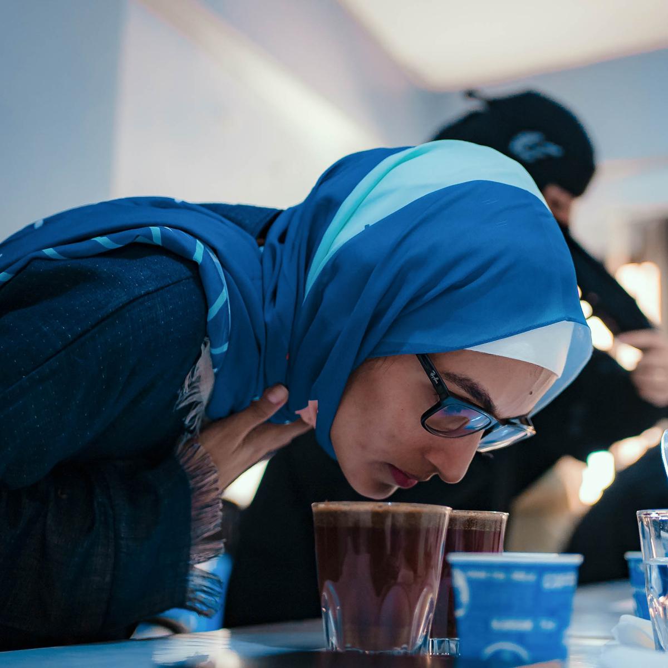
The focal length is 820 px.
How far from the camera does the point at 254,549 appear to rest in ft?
5.22

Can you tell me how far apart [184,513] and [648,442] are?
205 cm

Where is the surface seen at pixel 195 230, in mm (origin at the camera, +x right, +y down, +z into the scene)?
(-159, -118, 936)

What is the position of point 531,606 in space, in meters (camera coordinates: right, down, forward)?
(0.13, 0.17, 0.52)

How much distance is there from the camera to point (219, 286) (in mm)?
892

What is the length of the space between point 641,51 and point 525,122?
4.14 ft

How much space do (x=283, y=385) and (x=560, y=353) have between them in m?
0.35

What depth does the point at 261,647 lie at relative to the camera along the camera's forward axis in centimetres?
65

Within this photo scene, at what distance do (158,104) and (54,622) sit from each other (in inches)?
57.8

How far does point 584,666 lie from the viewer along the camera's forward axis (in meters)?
0.55

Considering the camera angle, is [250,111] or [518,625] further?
[250,111]

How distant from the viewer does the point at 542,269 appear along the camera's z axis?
37.3 inches

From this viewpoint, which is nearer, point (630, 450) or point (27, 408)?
point (27, 408)

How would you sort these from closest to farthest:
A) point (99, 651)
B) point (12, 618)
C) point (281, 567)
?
point (99, 651) < point (12, 618) < point (281, 567)

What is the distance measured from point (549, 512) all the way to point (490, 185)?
145 centimetres

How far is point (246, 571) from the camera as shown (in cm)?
158

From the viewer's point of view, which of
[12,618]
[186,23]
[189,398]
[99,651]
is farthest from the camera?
[186,23]

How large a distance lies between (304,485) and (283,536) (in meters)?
0.11

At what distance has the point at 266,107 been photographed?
2373 mm

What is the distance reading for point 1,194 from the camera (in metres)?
1.63

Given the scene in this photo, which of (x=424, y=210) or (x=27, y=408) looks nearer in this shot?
(x=27, y=408)

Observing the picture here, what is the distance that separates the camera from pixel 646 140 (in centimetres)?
302

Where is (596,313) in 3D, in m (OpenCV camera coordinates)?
(0.69, -0.05, 2.16)
